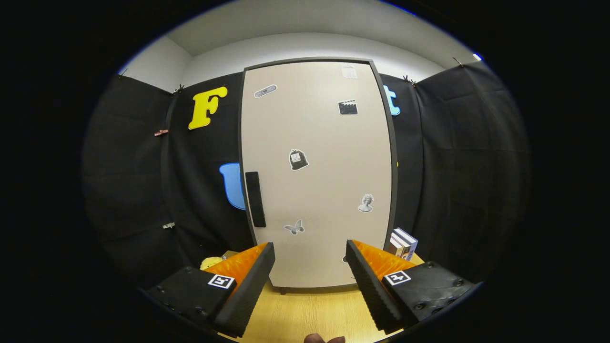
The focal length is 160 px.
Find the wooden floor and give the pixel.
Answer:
(310, 312)

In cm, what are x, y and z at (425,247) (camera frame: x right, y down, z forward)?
(91.7, 63.2, 85.2)

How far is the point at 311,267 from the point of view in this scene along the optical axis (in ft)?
1.282

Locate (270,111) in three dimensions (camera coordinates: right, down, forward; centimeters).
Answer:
(-9.1, -18.3, 33.6)

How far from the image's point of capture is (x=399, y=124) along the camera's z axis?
88.9 centimetres

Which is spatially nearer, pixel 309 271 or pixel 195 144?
pixel 309 271

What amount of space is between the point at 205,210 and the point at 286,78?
0.877 m

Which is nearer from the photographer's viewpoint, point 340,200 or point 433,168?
point 340,200

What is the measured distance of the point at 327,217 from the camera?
0.364 metres

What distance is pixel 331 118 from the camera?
0.331 meters

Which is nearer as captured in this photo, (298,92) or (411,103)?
(298,92)

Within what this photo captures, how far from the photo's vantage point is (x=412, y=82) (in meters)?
0.838

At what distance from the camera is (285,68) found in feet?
1.046

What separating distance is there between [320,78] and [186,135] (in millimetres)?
892

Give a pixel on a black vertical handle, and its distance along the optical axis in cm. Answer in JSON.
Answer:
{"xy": [255, 199], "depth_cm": 35.5}

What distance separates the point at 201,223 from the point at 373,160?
1003 millimetres

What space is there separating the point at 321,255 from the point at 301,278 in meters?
0.142

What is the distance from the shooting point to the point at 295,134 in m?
0.340

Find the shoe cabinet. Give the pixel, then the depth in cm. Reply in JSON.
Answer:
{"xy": [317, 171], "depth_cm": 34.9}

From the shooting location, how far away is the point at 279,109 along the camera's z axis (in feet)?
1.097
